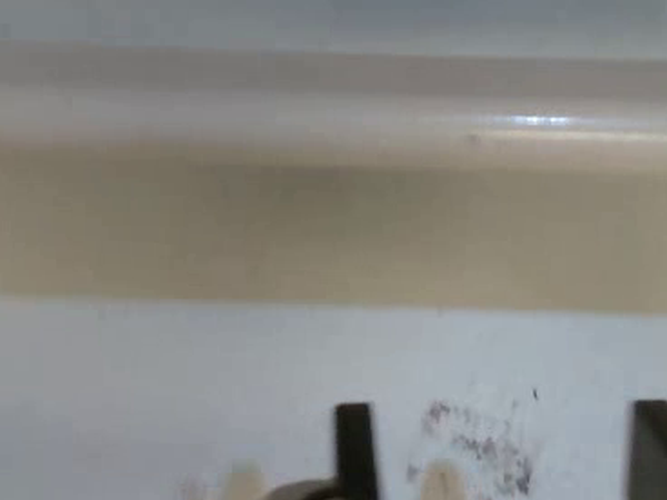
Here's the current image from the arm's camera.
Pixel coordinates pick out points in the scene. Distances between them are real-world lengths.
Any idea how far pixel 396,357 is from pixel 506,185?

Roughly 6.1 centimeters

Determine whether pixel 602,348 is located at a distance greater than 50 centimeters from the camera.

No

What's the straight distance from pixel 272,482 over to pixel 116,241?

Roughly 8.3 centimeters

